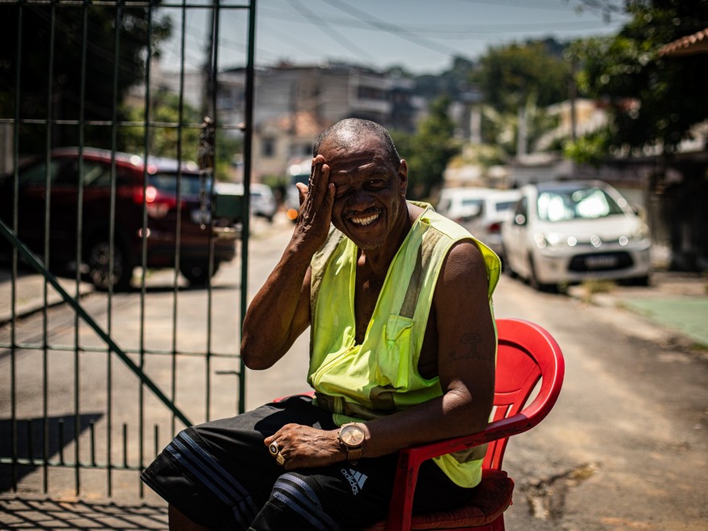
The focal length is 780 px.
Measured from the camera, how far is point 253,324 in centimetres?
259

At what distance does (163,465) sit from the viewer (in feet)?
7.56

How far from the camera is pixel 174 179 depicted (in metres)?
10.6

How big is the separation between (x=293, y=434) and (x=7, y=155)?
50.8ft

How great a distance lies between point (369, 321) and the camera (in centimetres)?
241

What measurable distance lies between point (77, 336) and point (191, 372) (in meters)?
2.71

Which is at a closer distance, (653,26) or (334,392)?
(334,392)

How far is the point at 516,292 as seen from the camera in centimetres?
1242

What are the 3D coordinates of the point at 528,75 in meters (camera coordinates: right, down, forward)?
(12.47, -13.54, 55.60)

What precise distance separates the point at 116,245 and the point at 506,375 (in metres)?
8.60

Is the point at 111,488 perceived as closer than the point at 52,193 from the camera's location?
Yes

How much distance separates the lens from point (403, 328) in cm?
225

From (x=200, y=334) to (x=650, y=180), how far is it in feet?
41.9

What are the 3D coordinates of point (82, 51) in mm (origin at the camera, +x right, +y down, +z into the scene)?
(-1224, -966, 3527)

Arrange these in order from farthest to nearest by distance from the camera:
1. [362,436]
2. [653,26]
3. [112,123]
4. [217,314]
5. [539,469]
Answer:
[653,26]
[217,314]
[539,469]
[112,123]
[362,436]

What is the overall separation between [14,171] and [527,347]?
2.51 metres

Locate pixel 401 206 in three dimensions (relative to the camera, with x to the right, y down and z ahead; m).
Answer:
(0.15, -0.18, 2.43)

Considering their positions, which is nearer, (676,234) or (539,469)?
(539,469)

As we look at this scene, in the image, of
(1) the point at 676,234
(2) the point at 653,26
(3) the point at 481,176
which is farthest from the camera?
(3) the point at 481,176

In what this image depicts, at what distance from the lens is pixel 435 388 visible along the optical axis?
7.59 feet

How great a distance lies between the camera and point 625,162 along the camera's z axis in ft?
70.2

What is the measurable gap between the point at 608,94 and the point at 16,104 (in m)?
12.8

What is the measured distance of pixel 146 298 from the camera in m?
10.4
